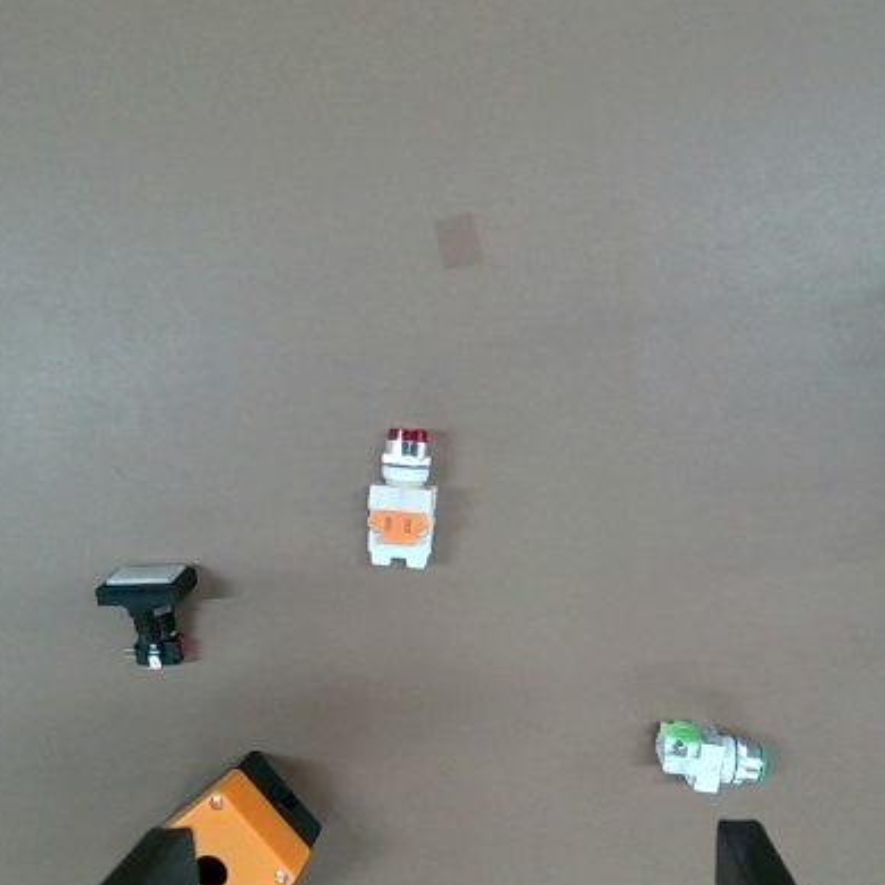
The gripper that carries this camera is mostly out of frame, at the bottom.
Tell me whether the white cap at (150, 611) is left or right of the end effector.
left
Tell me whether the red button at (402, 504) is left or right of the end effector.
left
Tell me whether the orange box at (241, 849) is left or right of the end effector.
left
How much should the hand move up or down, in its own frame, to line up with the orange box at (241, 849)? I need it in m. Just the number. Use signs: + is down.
0.163
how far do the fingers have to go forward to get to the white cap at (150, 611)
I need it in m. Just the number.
0.365
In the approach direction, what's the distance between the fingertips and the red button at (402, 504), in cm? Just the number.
36.0
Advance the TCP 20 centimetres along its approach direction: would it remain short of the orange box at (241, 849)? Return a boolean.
True
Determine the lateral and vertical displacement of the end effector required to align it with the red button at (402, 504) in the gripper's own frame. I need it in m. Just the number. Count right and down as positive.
-0.058, -0.035
